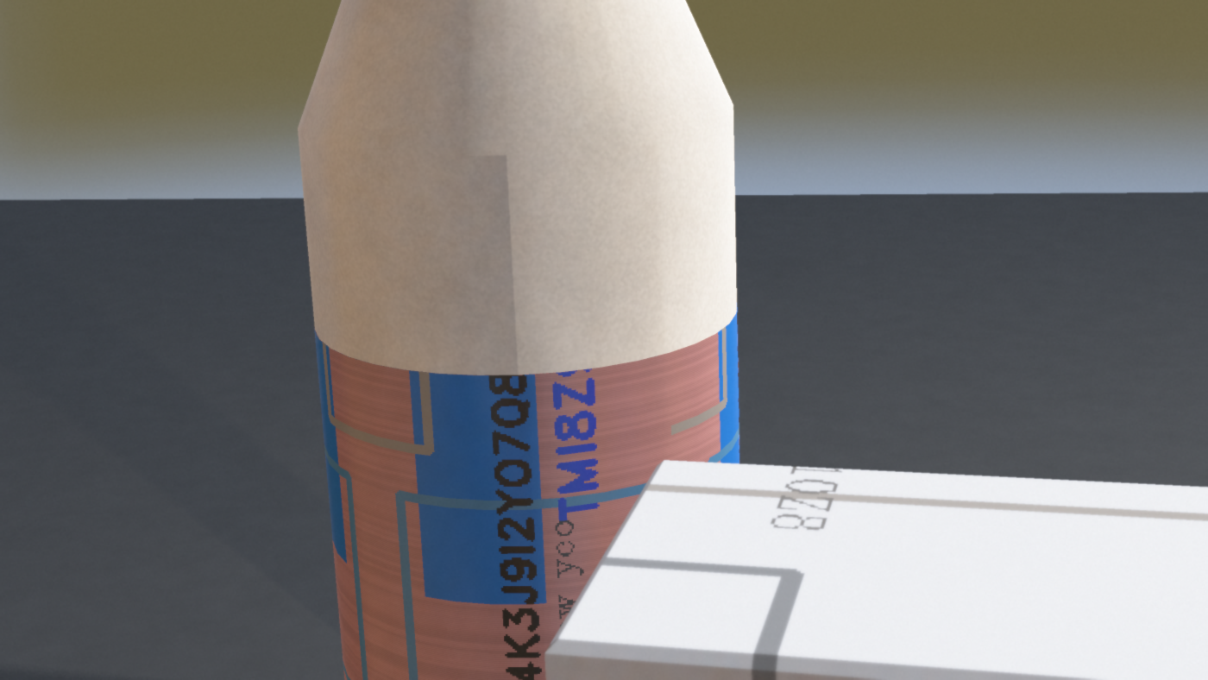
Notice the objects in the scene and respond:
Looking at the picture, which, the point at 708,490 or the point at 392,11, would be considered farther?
the point at 392,11

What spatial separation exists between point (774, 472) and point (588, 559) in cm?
15.1

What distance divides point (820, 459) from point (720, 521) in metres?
2.684

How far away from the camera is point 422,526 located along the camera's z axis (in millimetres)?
304

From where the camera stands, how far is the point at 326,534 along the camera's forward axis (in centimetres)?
258.7

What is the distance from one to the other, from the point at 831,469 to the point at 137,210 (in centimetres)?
480.0

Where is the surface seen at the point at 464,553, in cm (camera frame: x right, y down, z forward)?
(-2.3, 3.6, 30.2)

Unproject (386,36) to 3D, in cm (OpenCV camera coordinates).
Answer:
(-3.5, -4.9, 29.0)

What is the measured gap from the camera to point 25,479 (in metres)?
2.850

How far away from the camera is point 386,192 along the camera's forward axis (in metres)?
0.289

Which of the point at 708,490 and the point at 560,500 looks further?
the point at 560,500

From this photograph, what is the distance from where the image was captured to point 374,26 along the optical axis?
293 mm

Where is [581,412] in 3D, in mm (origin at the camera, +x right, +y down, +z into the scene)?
(-4, 12, 295)

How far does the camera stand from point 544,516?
29.9cm

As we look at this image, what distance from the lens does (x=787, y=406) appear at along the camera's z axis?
305.4 cm

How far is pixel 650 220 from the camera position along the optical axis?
29.2cm

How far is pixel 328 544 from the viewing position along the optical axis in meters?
2.550

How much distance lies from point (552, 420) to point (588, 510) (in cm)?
1.7

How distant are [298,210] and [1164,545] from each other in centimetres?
464.3

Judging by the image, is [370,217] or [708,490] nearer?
[708,490]

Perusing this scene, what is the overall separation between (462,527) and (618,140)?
0.069m
